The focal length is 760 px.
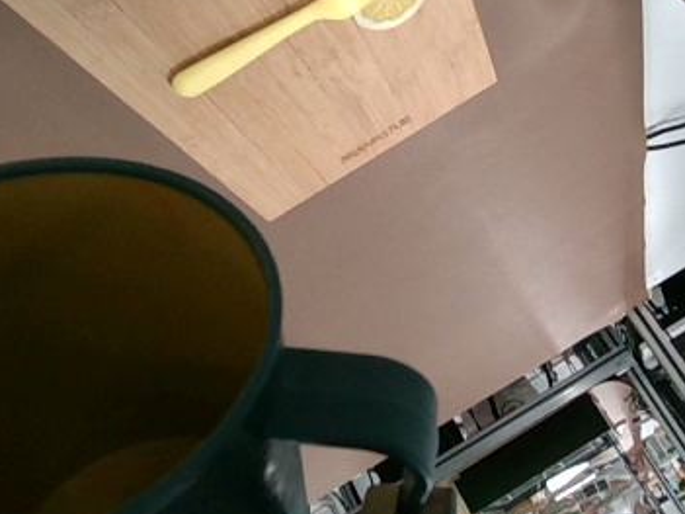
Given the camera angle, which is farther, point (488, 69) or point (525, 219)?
point (525, 219)

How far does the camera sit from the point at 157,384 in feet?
0.677

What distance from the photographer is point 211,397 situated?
20.4 centimetres

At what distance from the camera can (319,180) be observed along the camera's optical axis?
26.29 inches

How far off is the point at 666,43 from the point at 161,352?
2.403 ft

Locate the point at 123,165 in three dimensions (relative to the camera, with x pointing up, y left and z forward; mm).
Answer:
(19, 44, 165)

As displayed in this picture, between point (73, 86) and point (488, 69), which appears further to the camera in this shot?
point (488, 69)

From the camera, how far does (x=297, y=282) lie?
0.835 metres

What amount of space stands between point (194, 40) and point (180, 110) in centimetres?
6.0

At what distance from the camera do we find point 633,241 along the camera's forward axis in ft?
4.025

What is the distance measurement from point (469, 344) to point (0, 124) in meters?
0.921

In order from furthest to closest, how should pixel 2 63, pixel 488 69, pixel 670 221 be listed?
pixel 670 221 > pixel 488 69 > pixel 2 63

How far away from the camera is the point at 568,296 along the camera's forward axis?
131.8 cm

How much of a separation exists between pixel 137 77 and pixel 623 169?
0.688 metres

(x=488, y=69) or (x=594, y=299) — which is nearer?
(x=488, y=69)

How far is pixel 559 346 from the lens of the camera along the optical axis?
5.157 ft

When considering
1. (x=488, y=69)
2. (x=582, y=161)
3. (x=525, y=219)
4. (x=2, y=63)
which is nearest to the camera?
(x=2, y=63)

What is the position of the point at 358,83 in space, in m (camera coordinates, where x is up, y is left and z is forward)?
(0.132, -0.013, 0.582)

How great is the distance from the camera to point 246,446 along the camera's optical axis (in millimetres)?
130

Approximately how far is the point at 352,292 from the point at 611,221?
1.474 feet

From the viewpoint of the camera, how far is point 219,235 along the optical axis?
0.165 meters

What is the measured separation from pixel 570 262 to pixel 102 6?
0.897 metres

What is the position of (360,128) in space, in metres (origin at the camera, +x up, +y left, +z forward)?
(0.106, -0.016, 0.630)
